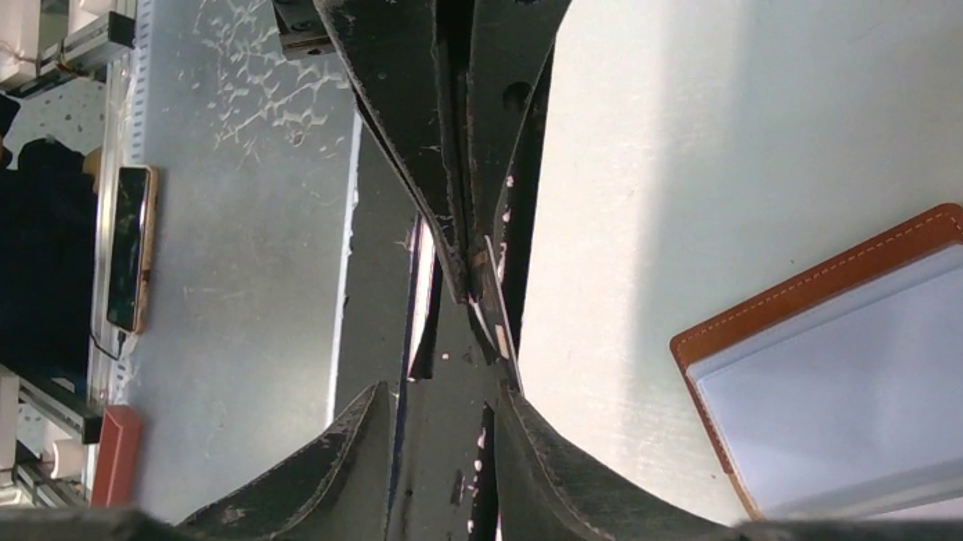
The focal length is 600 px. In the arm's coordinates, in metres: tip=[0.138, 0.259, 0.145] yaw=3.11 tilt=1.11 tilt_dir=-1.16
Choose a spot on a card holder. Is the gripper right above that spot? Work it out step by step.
Card holder: at (846, 429)
Spot straight below the gripper: (651, 383)
Error right in the image: about 0.071 m
Error up in the image: about -0.014 m
Image right, in the arm's axes = (cos(yaw), sin(yaw)) = (cos(3.11), sin(3.11)) = (-1.000, 0.032)
Image up, in the arm's axes = (-sin(yaw), cos(yaw)) = (-0.032, -1.000)
Move = error right * image right + error up * image up = 0.071 * (-1.000, 0.032) + (-0.014) * (-0.032, -1.000) = (-0.071, 0.016) m
New position = tip + move = (0.138, 0.259) + (-0.071, 0.016) = (0.067, 0.275) m
Distance to move = sqrt((-0.071)^2 + 0.016^2) = 0.073 m
Lined up (within 0.02 m)? 0.073 >= 0.02, so no
